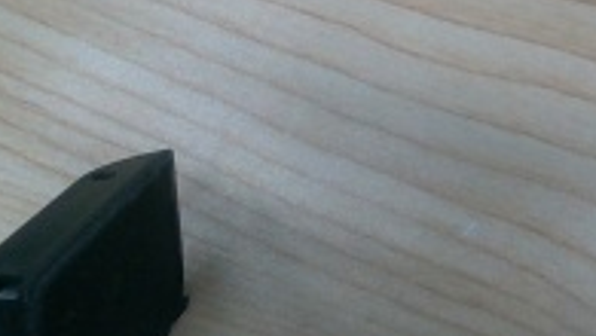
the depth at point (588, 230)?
102 mm.
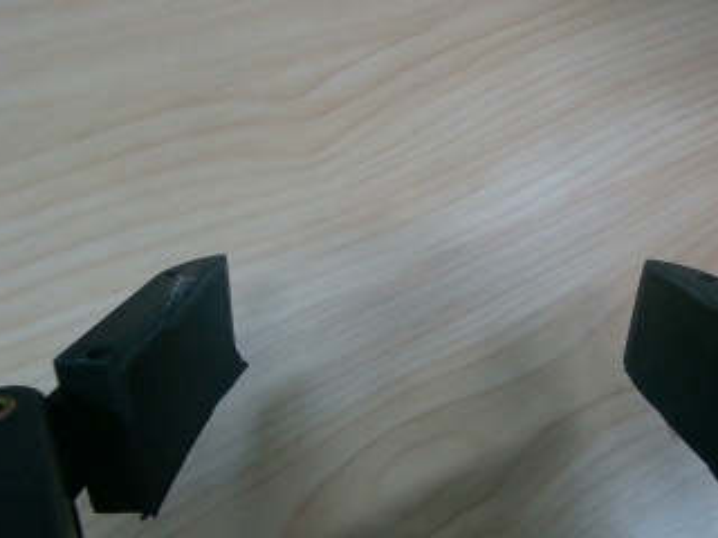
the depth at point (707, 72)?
162 mm.
